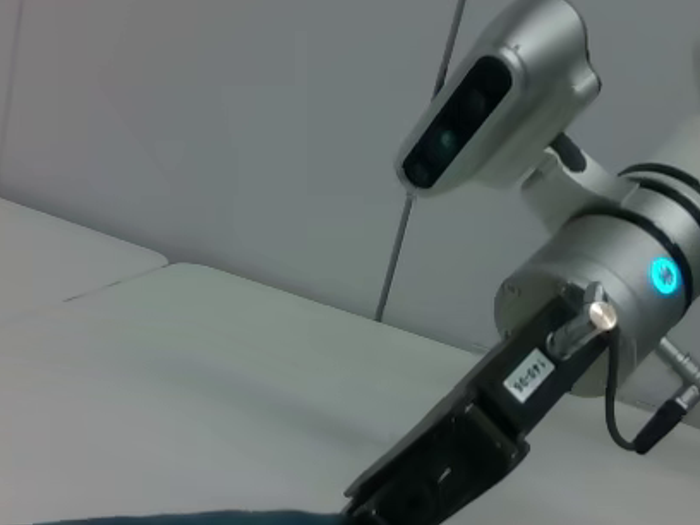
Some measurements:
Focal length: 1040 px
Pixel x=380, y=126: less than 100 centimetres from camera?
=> yes
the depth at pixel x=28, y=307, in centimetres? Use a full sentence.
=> Seen from the camera, pixel x=28, y=307 lies at a depth of 70.4 centimetres.
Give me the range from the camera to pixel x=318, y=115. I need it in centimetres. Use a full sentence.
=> Relative to the camera, pixel x=318, y=115 sits at a depth of 86.5 centimetres.
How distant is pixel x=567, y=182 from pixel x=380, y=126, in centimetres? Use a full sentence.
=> The distance from pixel x=380, y=126 to pixel x=567, y=182 is 38.4 centimetres.
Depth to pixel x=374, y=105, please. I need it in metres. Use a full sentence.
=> Pixel x=374, y=105 is at a depth of 0.850 metres.
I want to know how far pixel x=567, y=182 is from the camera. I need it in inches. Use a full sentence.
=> From the viewpoint of this photo, pixel x=567, y=182 is 19.0 inches away.
